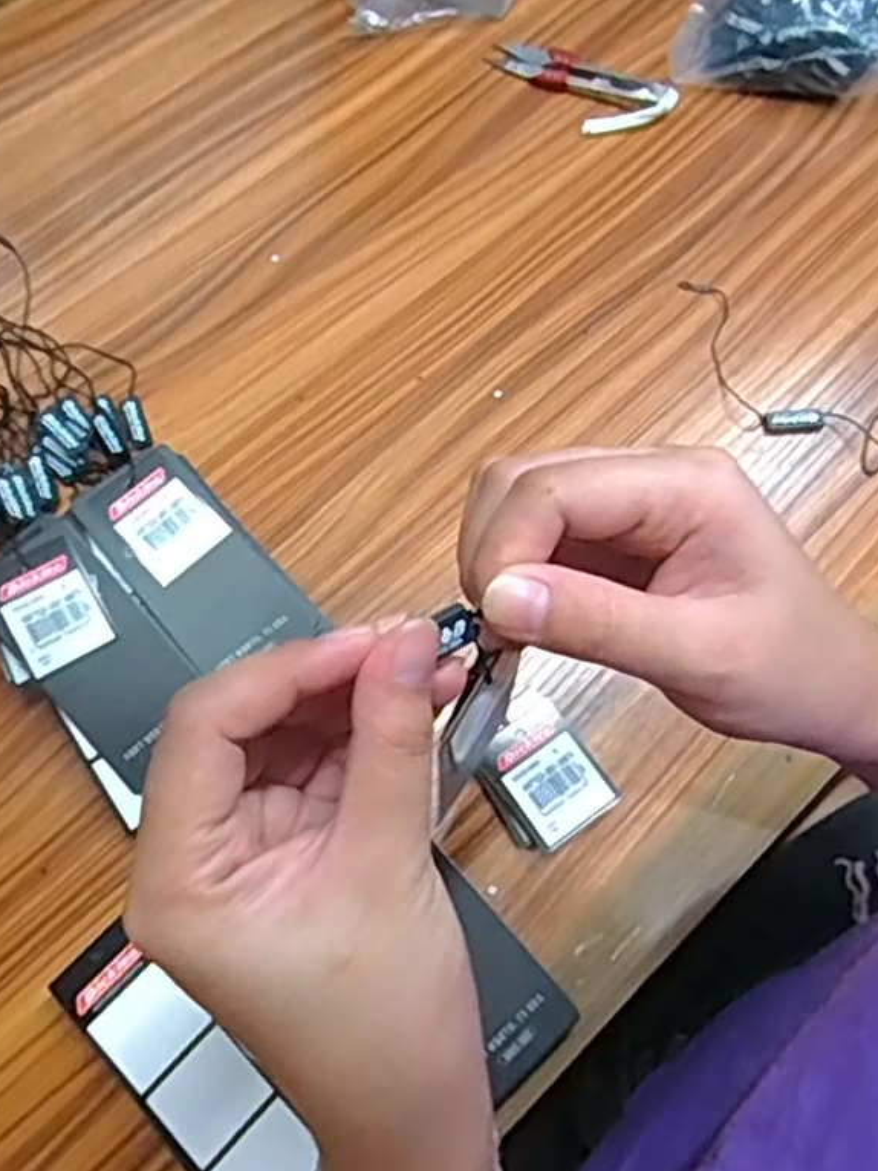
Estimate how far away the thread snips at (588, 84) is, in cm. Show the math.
Endpoints: (490, 58), (673, 112)
Actual size ≈ 10.7 cm
Size in the image = √((673 − 490)² + (112 − 58)²) = 191 px
Focal length ≈ 970 px
Depth = focal length × actual size / size in the image = 970 × 10.7 / 191 = 54.3 cm
